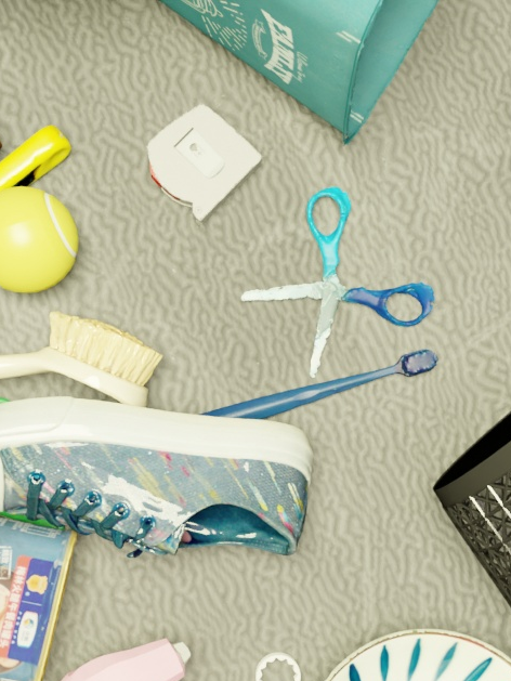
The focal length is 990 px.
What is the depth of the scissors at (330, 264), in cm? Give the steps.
Edge pixels: (309, 199), (420, 322)
Actual size across the view: about 11.0 cm
Apparent size = sqrt((420 - 309)^2 + (322 - 199)^2) = 166 px
Depth = focal length * actual size / apparent size = 990 * 11.0 / 166 = 65.6 cm
